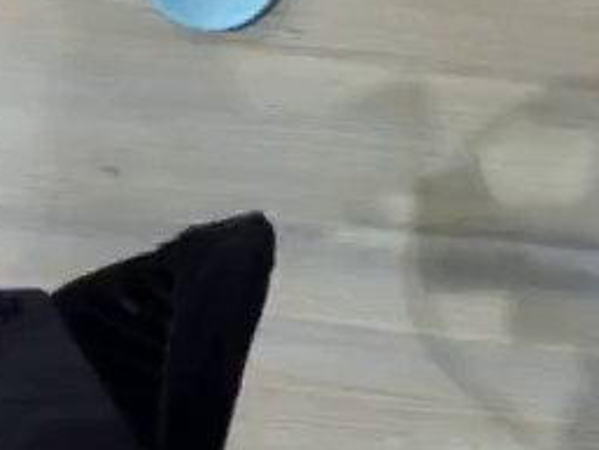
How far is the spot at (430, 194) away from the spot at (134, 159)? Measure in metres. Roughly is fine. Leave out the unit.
0.17

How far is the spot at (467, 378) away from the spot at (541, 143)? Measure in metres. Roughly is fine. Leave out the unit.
0.14

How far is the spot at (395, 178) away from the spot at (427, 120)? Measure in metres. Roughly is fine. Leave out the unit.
0.04

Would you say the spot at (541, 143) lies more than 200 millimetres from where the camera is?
yep

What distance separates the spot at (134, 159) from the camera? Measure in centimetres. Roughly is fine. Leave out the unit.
50

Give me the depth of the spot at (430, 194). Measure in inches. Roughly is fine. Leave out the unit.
18

